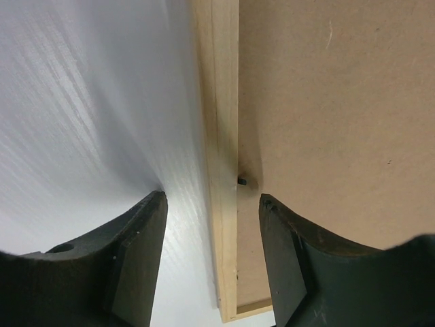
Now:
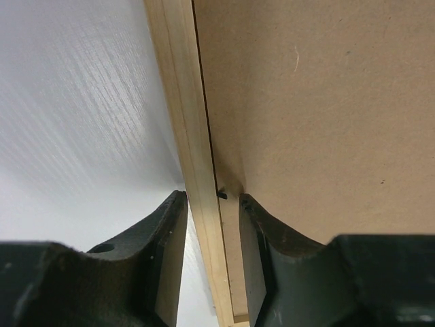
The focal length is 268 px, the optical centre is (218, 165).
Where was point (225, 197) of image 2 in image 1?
[245, 183]
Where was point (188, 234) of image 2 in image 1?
[198, 224]
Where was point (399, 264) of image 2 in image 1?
on the gripper
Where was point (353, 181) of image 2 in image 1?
[364, 162]
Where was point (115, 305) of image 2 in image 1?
on the gripper
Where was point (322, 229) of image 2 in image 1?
[329, 212]
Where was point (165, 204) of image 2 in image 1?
on the gripper
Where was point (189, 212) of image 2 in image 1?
[203, 200]
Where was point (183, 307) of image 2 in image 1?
[184, 302]
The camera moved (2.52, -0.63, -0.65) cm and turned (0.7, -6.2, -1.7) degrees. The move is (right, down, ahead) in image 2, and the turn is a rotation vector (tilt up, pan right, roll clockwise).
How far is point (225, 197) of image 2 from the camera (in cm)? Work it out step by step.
Match in image 1: (245, 183)
Lens distortion: small
With the camera's turn undone = (245, 183) rotated by (-0.7, 6.2, 1.7) degrees = (274, 188)
Shift in x = 274 - 225 = 49 px
Pixels from centre = 274 - 218 = 56 px
Depth = (focal length * move right - pixels from centre * move ahead) / shift = (268 * 2.52 - 56 * (-0.65)) / 49 = (675.36 - (-36.4)) / 49 = 711.76 / 49 = 14.5 cm
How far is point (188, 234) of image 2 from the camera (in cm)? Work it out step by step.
Match in image 1: (198, 224)
Lens distortion: small
With the camera's turn undone = (198, 224) rotated by (-0.7, 6.2, 1.7) degrees = (225, 227)
Shift in x = 225 - 188 = 37 px
Pixels from centre = 225 - 218 = 7 px
Depth = (focal length * move right - pixels from centre * move ahead) / shift = (268 * 2.52 - 7 * (-0.65)) / 37 = (675.36 - (-4.55)) / 37 = 679.91 / 37 = 18.4 cm
